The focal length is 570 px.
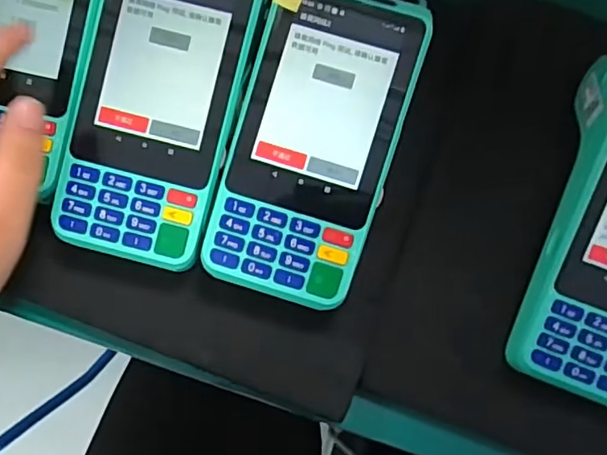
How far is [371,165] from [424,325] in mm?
89

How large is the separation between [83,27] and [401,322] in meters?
0.213

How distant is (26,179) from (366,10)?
16.9 centimetres

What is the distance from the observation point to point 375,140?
0.879ft

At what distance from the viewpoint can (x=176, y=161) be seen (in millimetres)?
266

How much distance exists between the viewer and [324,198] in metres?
0.268

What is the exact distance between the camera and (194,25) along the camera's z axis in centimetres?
26.5

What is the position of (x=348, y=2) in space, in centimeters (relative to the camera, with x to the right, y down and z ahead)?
(2.0, -10.5, 26.9)

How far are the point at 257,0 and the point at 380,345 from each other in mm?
177

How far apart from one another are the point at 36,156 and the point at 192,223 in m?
0.076

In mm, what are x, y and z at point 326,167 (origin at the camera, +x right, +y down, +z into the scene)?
(10, -28, 268)

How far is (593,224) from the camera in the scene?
277mm

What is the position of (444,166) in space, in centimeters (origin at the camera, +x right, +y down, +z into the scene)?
(7.6, -3.3, 31.9)

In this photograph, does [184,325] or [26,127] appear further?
[184,325]

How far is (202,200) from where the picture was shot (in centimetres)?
26.6

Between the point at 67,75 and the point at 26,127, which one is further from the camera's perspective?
the point at 67,75

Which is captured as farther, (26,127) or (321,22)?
(321,22)

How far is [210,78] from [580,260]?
19.3 cm

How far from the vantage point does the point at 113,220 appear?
0.264m

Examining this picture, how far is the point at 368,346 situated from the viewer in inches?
11.36

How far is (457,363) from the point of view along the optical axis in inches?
11.41
